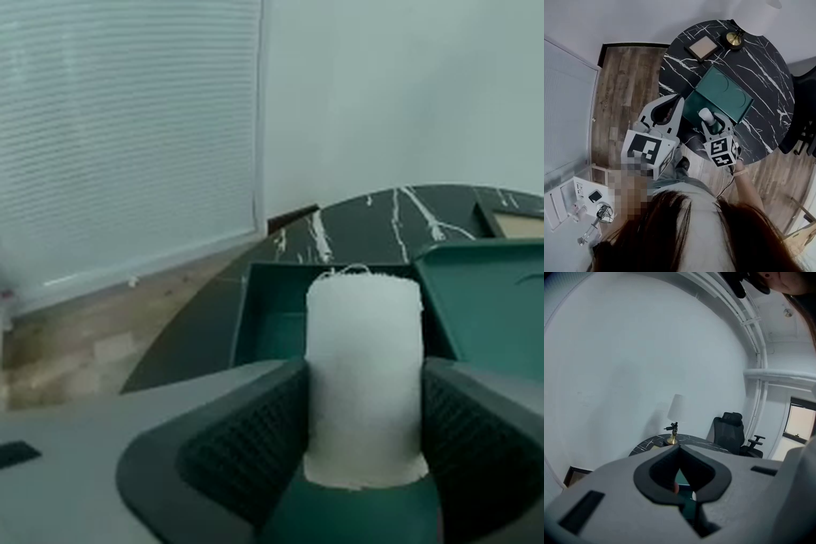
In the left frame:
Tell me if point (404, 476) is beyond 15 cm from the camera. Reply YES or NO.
NO

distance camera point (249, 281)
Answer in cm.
20.4

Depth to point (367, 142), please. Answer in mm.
1024

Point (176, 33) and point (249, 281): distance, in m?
0.833

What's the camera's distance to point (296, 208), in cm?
137.6

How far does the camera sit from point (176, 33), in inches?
28.1

